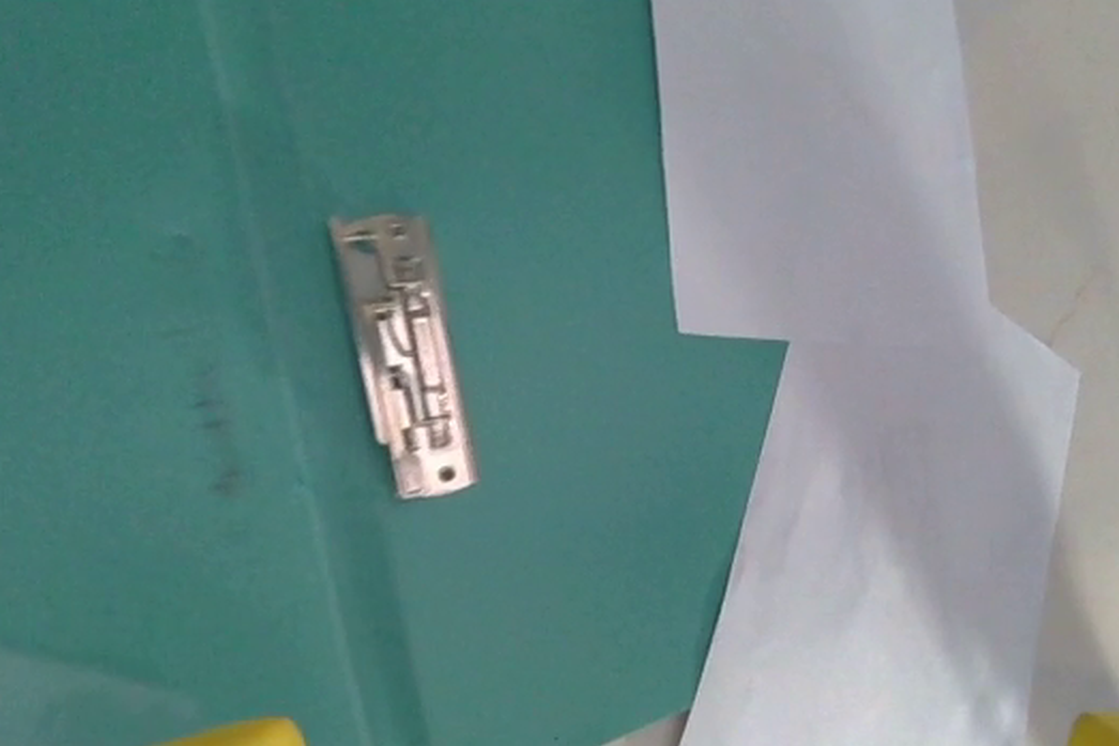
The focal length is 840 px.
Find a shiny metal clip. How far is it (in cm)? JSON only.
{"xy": [386, 255], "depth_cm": 29.3}
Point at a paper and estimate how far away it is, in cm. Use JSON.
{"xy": [856, 729], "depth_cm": 38.3}
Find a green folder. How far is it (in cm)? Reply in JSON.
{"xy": [206, 554], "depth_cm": 25.5}
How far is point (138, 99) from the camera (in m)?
0.258
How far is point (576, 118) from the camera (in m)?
0.341
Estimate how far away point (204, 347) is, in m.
0.260
